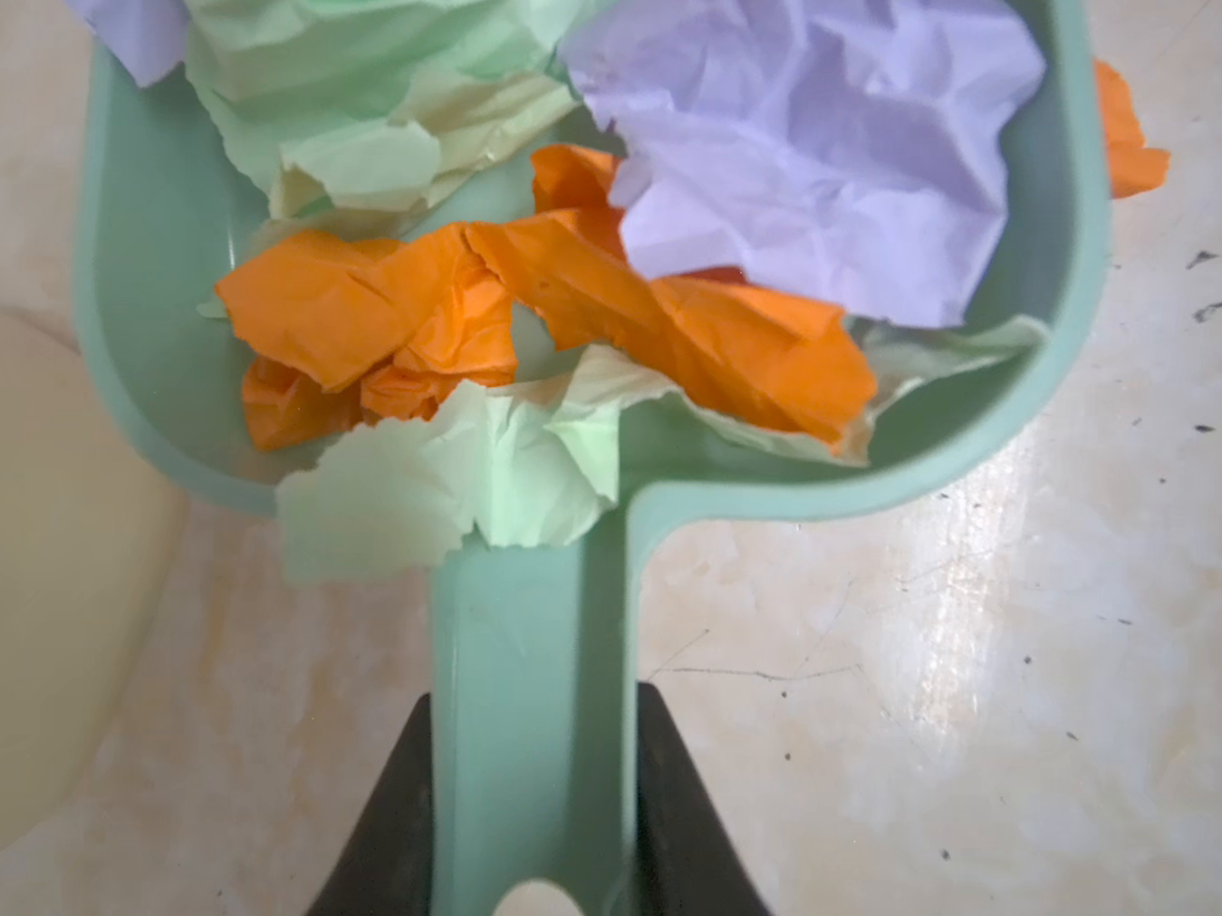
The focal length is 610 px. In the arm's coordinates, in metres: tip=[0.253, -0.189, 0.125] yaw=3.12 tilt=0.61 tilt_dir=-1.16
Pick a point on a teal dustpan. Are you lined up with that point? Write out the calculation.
Teal dustpan: pixel (533, 610)
Going straight down, the gripper lands at: (519, 737)
Offset right in the picture ≈ 0.007 m
Offset up in the picture ≈ 0.023 m
Picture right, in the arm's axes = (cos(yaw), sin(yaw)) = (cos(3.12), sin(3.12)) = (-1.000, 0.022)
Picture up, in the arm's axes = (-sin(yaw), cos(yaw)) = (-0.022, -1.000)
Move = offset right * picture right + offset up * picture up = 0.007 * (-1.000, 0.022) + 0.023 * (-0.022, -1.000) = (-0.008, -0.023) m
New position = tip + move = (0.253, -0.189) + (-0.008, -0.023) = (0.245, -0.212) m
Length of the move = sqrt((-0.008)^2 + (-0.023)^2) = 0.024 m
Lined up (within 0.02 m)? 0.024 >= 0.02, so no
